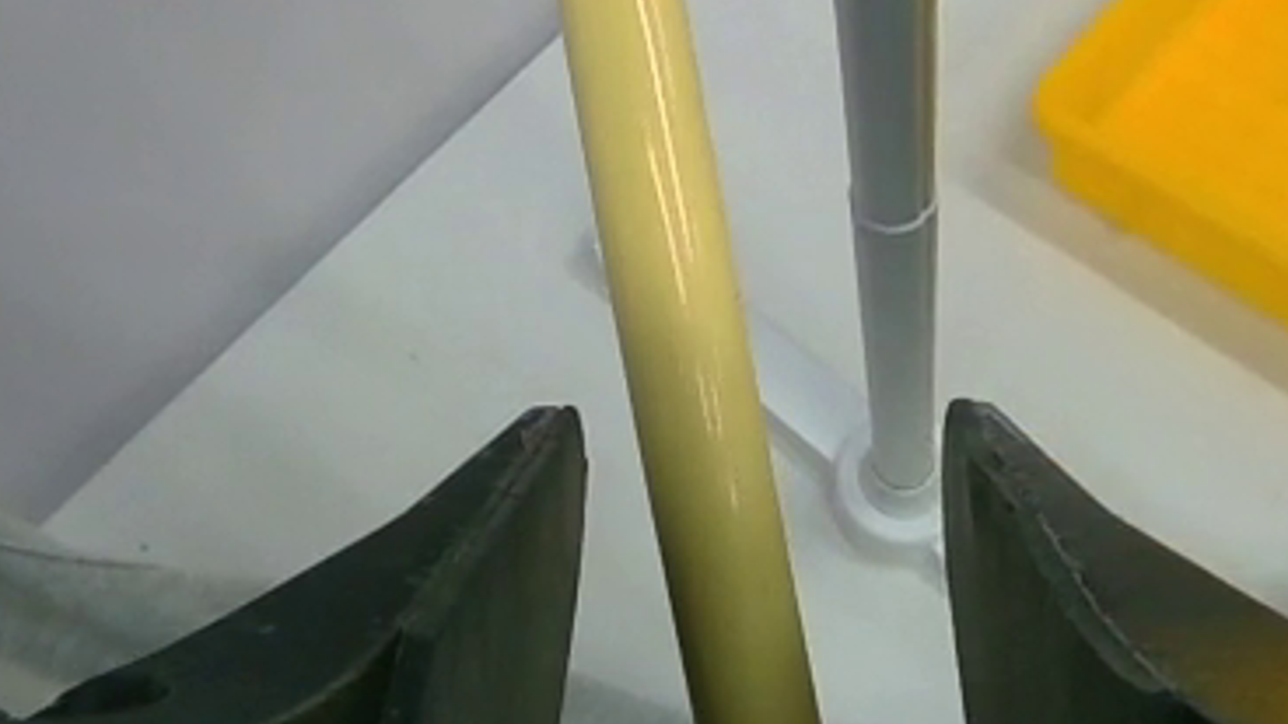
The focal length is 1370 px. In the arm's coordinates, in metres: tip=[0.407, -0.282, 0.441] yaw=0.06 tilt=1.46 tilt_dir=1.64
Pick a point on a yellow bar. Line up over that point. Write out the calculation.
Yellow bar: pixel (656, 201)
Spot straight below the gripper: (757, 440)
Error right in the image ~ -0.005 m
Error up in the image ~ 0.002 m
Image right, in the arm's axes = (cos(yaw), sin(yaw)) = (cos(0.06), sin(0.06)) = (0.998, 0.060)
Image up, in the arm's axes = (-sin(yaw), cos(yaw)) = (-0.060, 0.998)
Move = error right * image right + error up * image up = -0.005 * (0.998, 0.060) + 0.002 * (-0.060, 0.998) = (-0.005, 0.002) m
Goal = tip + move = (0.407, -0.282) + (-0.005, 0.002) = (0.402, -0.280) m
Length of the move = sqrt((-0.005)**2 + 0.002**2) = 0.005 m
Lined up to begin with (within 0.02 m)? 0.005 < 0.02, so yes
